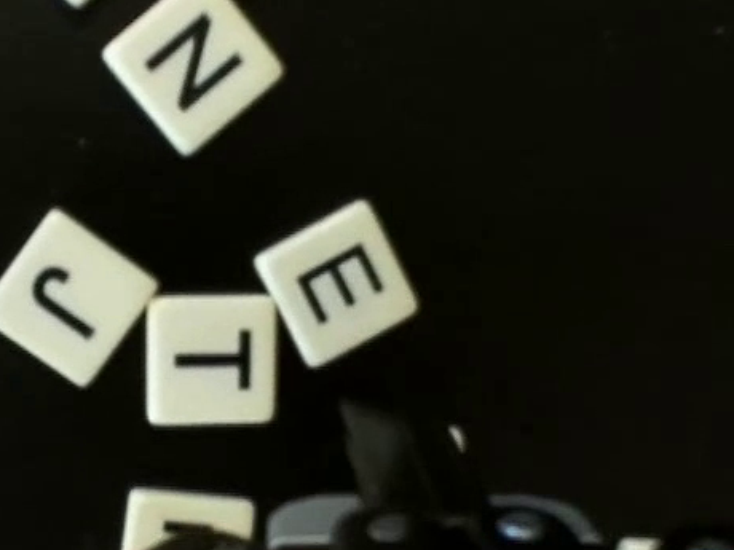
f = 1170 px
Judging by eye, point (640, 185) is 185 mm from the camera.
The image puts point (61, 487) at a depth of 165 mm.
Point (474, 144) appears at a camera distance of 177 mm.
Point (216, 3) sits 164 mm from the camera.
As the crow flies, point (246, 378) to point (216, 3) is 53 mm.
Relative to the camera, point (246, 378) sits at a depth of 170 mm.
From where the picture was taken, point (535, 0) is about 178 mm away.
